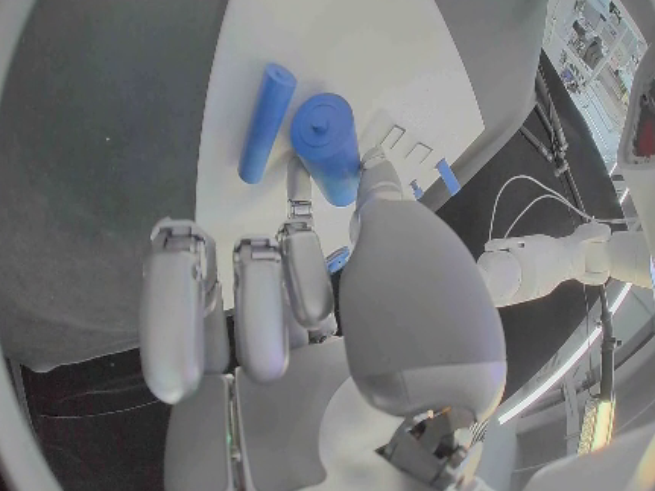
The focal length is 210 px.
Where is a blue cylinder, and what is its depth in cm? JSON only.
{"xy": [278, 84], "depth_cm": 7.0}
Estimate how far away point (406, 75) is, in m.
0.120
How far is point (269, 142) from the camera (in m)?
0.087
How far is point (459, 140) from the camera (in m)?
0.266
